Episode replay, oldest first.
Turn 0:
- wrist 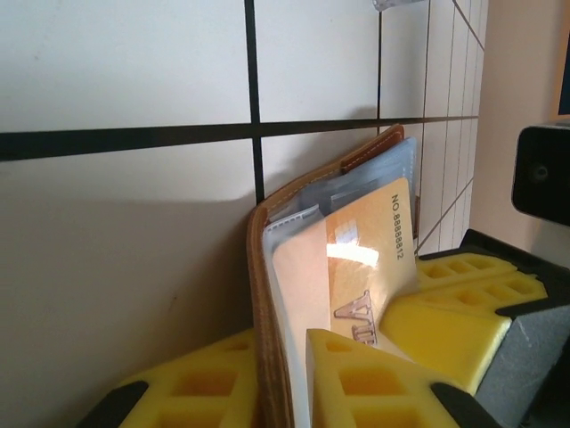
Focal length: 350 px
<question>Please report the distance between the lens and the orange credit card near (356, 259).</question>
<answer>The orange credit card near (356, 259) sits about 114mm away.</answer>
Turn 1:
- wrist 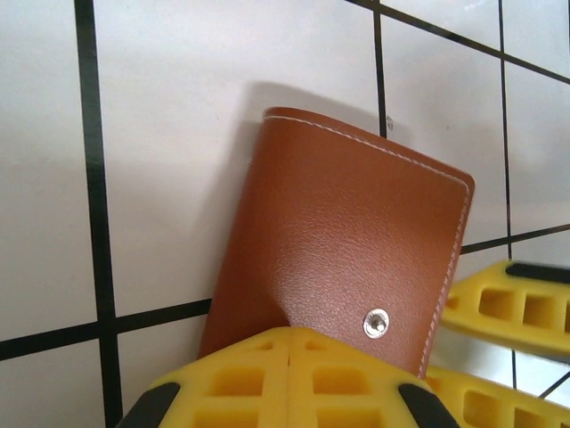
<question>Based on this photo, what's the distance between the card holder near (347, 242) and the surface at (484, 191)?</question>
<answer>114mm or so.</answer>
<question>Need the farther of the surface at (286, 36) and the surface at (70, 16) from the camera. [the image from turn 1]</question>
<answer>That would be the surface at (286, 36).</answer>
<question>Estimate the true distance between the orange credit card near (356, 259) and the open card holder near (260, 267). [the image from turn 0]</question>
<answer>I get 41mm.</answer>
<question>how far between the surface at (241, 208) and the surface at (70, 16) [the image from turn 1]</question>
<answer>Close to 59mm.</answer>
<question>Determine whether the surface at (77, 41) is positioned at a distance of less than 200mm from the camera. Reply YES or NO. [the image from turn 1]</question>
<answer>YES</answer>
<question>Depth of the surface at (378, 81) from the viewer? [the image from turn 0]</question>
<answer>I'd say 171mm.</answer>
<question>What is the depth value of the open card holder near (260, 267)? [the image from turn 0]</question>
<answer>85mm.</answer>
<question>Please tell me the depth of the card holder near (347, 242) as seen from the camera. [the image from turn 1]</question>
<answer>Close to 102mm.</answer>
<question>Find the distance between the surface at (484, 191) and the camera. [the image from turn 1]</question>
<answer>About 178mm from the camera.</answer>
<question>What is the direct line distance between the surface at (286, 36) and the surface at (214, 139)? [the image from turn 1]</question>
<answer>About 43mm.</answer>
